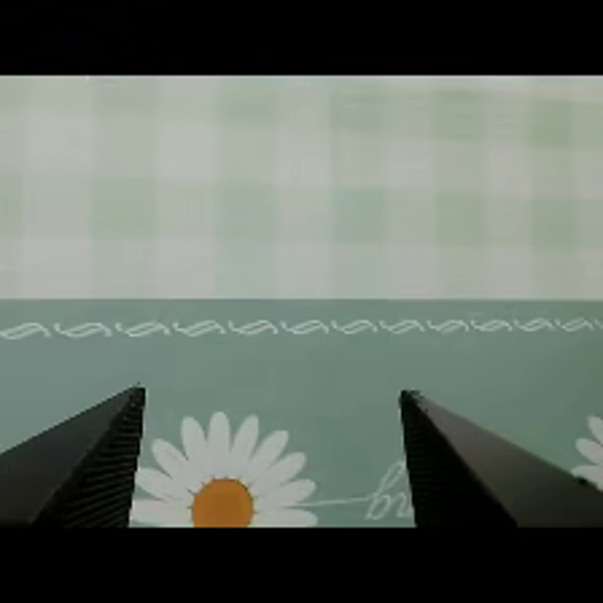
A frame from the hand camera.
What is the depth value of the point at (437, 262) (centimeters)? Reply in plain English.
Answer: The camera is 44.6 cm from the point at (437, 262).
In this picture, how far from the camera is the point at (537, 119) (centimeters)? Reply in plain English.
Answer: It's about 48.0 cm away.
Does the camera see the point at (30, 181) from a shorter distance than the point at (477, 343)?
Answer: yes
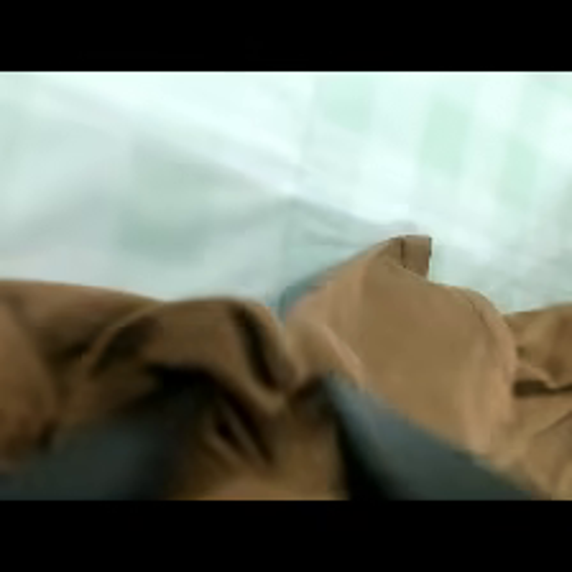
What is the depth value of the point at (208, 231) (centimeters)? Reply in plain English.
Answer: The camera is 25.4 cm from the point at (208, 231).
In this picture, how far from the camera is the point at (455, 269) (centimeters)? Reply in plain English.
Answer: It's about 34.6 cm away.
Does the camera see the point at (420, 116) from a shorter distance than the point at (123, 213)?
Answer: no
